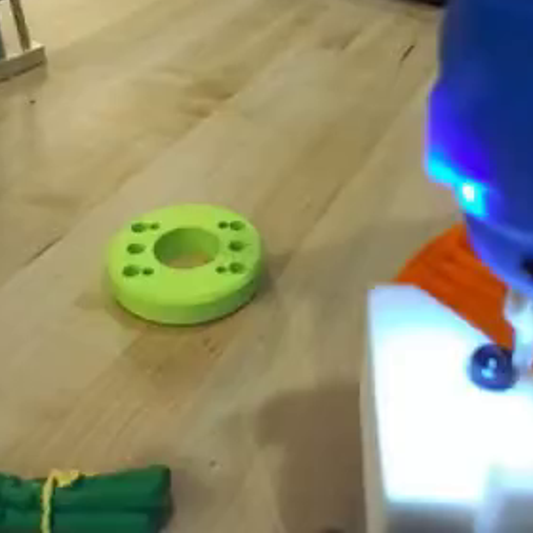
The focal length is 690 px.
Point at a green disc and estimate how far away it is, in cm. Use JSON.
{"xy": [185, 257], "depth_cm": 41.5}
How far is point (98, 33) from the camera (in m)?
0.679
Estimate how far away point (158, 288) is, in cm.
37.1
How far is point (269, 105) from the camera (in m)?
0.583
